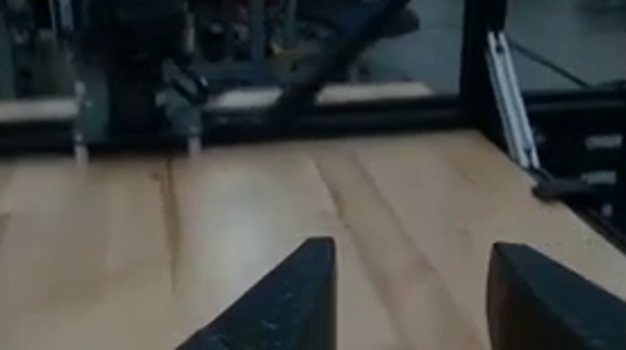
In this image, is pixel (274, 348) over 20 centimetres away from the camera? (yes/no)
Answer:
No
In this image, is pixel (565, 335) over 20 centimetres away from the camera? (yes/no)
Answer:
No
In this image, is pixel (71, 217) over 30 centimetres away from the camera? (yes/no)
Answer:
Yes
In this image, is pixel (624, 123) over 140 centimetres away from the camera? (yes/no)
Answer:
No
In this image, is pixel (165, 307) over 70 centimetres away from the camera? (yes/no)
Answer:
No
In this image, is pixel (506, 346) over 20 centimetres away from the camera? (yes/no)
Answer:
No
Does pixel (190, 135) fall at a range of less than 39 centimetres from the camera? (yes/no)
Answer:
No
